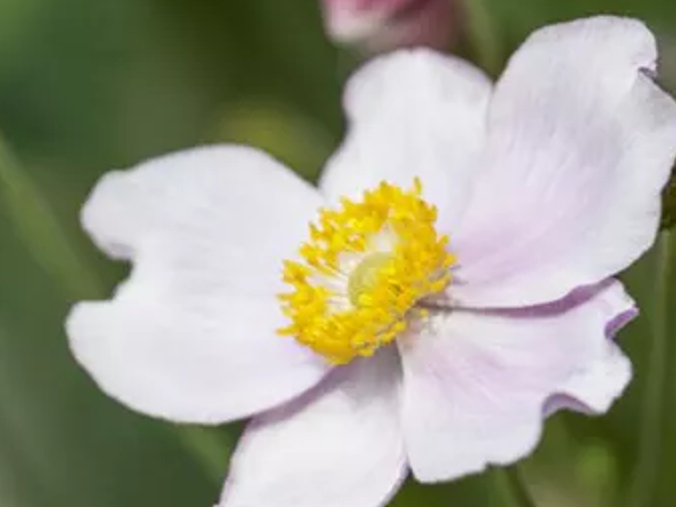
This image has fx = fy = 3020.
| the flower stem at column 71, row 262 camera distance | 31 centimeters. |
| grip width for the yellow stamen ring | 2 centimeters. |
| the pale pink petal at column 568, row 165 depth (from camera) | 28 centimeters. |
| the white flower at column 393, row 278 camera range | 30 centimeters. |
| the pale pink petal at column 568, row 165 length | 3 centimeters. |
